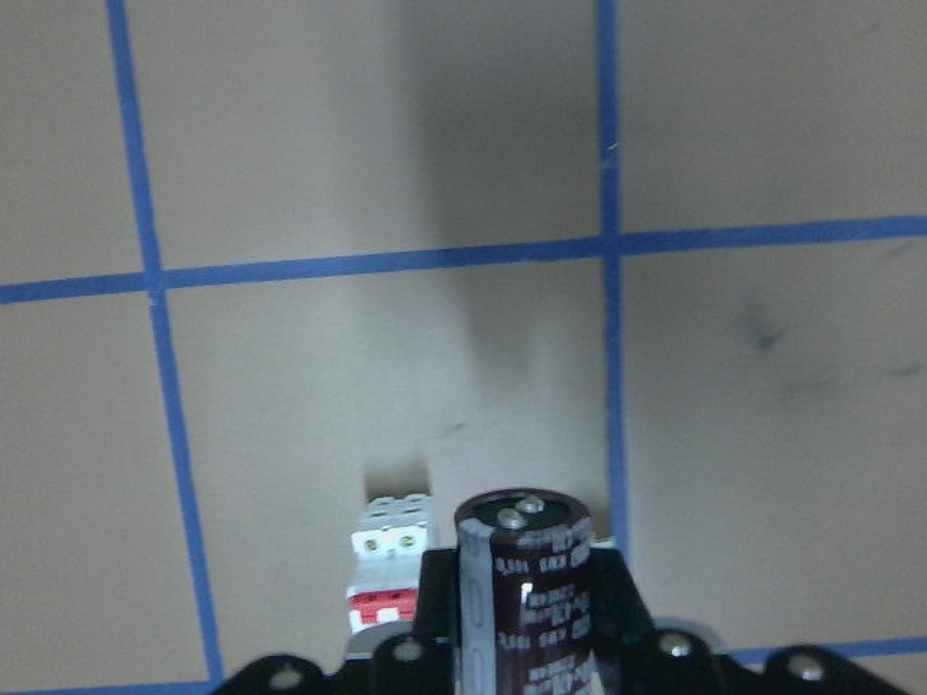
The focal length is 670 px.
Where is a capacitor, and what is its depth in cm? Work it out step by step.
Pixel: (523, 536)
Endpoints: (460, 592), (589, 591)
Apparent span = √((589 − 460)² + (592 − 591)²) = 129 px
True span ≈ 2.7 cm
Distance = focal length × true span / apparent span = 670 × 2.7 / 129 = 14.0 cm
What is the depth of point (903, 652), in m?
0.38
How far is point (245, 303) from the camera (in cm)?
35.3
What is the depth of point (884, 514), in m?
0.37
